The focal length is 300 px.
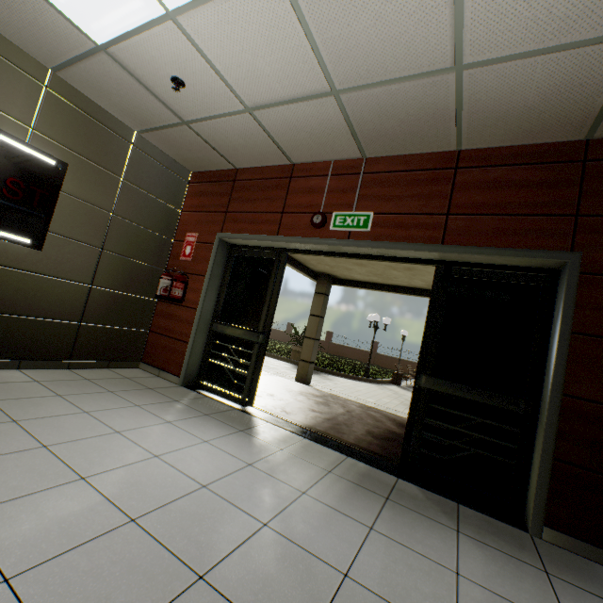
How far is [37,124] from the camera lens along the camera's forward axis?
3.27 m

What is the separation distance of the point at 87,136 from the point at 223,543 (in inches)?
177

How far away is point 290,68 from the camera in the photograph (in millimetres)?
2570

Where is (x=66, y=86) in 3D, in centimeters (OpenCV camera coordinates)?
(-268, -245, 344)

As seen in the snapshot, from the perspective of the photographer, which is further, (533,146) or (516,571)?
(533,146)

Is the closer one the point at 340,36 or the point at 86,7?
the point at 340,36

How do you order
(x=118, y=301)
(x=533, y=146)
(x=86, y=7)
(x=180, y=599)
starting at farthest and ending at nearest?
(x=118, y=301) > (x=533, y=146) > (x=86, y=7) > (x=180, y=599)

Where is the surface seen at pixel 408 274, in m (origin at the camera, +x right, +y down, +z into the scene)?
(2.79, -0.70, 7.86)

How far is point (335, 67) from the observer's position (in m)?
2.46

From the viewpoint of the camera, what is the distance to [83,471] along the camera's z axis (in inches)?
73.3

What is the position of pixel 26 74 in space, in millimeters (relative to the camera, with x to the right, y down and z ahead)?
(-2861, -2360, 3141)

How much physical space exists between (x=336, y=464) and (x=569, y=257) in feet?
8.86

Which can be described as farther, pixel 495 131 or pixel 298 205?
pixel 298 205

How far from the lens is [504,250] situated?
2.75 metres

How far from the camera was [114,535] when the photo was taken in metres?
1.43

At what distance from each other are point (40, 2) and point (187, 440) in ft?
12.6

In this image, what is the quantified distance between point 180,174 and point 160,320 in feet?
7.76

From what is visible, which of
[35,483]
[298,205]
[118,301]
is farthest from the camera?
[118,301]

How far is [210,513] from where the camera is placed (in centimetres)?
174

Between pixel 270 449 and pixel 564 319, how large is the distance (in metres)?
2.75

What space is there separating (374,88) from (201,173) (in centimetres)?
328

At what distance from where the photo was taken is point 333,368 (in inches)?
610

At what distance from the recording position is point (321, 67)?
2510 mm
